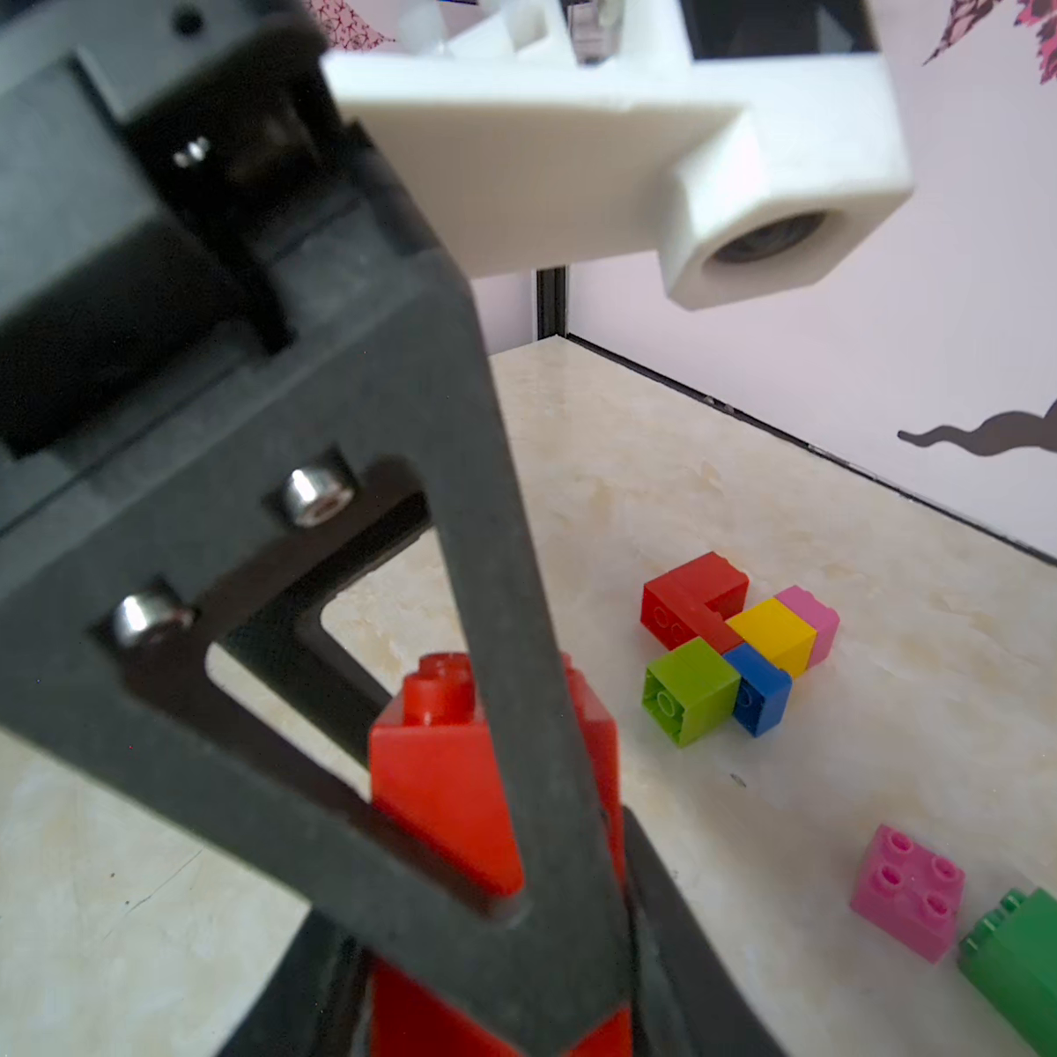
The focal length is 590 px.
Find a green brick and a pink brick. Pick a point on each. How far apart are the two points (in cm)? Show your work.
Green brick: at (693, 676), depth ≈ 31.3 cm
Pink brick: at (911, 883), depth ≈ 24.4 cm
Gap in the image plane ≈ 9.0 cm
Depth gap = 31.3 − 24.4 = 6.9 cm
Total distance = √(gap in the image plane² + depth gap²) = √(9.0² + 6.9²) = 11.3 cm
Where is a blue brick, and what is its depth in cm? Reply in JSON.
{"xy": [764, 684], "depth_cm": 30.8}
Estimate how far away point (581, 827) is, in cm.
6.7
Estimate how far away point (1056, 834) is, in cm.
27.3
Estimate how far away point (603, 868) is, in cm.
6.8
